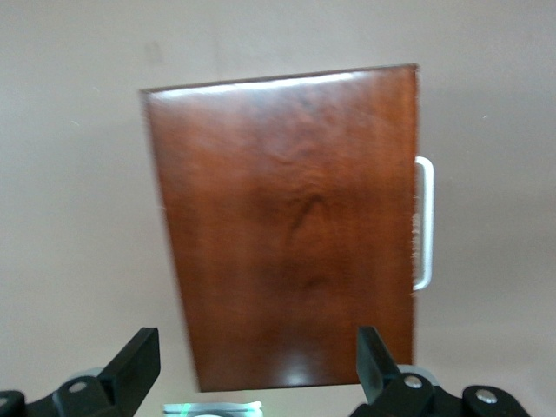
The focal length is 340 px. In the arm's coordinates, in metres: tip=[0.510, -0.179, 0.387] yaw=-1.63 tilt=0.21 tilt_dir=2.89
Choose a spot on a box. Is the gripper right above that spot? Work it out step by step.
Box: at (287, 226)
Going straight down, the gripper lands at: (277, 221)
Error right in the image ≈ 0.009 m
Error up in the image ≈ -0.005 m
Image right, in the arm's axes = (cos(yaw), sin(yaw)) = (cos(-1.63), sin(-1.63)) = (-0.059, -0.998)
Image up, in the arm's axes = (-sin(yaw), cos(yaw)) = (0.998, -0.059)
Move = error right × image right + error up × image up = 0.009 × (-0.059, -0.998) + (-0.005) × (0.998, -0.059) = (-0.006, -0.009) m
Goal = tip + move = (0.510, -0.179) + (-0.006, -0.009) = (0.504, -0.188) m
Distance to move = √((-0.006)² + (-0.009)²) = 0.011 m
Lined up (within 0.02 m)? 0.011 < 0.02, so yes
